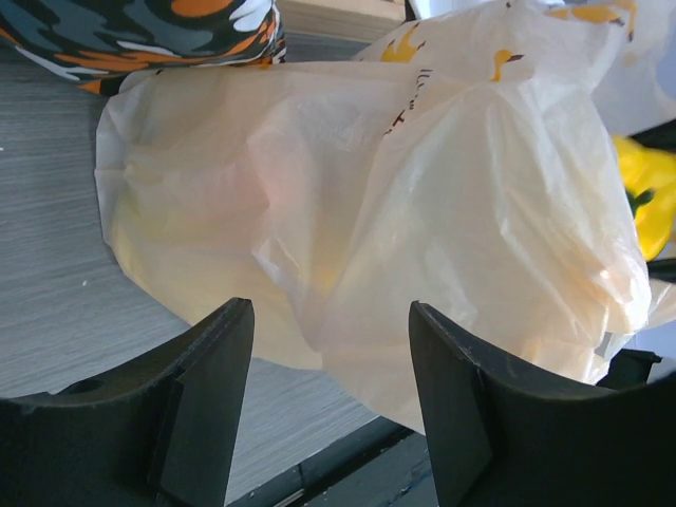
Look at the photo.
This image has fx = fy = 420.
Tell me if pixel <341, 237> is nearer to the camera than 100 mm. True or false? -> False.
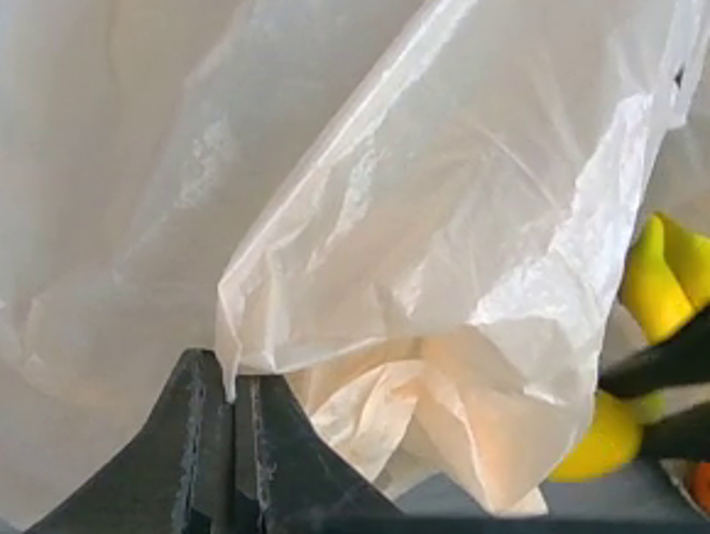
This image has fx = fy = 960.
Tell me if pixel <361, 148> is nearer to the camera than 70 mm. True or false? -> False.
